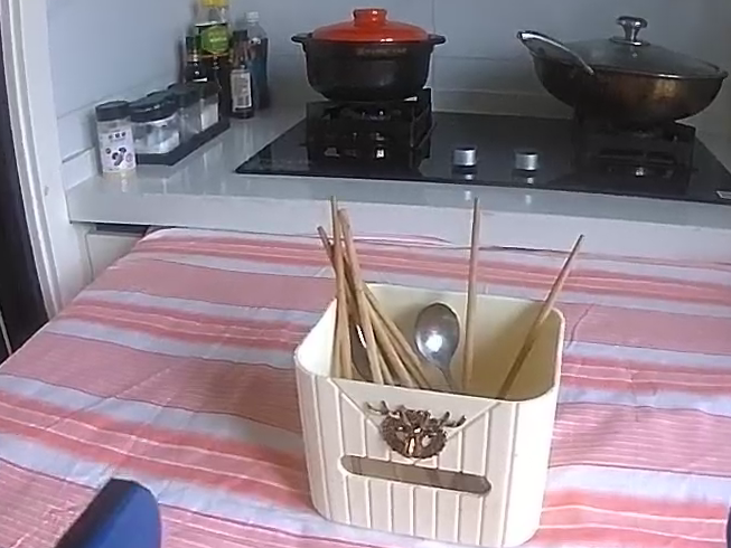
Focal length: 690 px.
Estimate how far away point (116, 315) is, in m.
0.677
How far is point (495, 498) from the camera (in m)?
0.406
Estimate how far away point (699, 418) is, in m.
0.546
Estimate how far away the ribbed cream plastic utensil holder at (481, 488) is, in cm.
40.9
